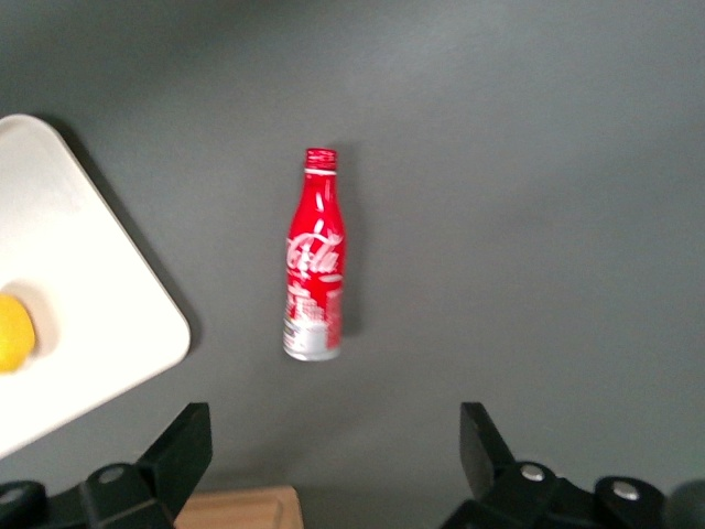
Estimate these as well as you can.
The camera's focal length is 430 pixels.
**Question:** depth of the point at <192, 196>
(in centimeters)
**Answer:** 39.2 cm

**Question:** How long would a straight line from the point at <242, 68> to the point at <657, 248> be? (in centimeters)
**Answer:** 42.1 cm

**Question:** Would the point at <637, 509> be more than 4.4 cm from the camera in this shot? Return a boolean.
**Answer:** true

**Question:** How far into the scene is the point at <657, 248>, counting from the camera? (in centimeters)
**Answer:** 40.6 cm

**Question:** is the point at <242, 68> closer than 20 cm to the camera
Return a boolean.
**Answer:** false

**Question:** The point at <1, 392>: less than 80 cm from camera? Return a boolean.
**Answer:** true

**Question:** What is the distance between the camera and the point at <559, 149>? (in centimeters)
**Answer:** 38.6 cm

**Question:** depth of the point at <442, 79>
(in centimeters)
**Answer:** 37.3 cm

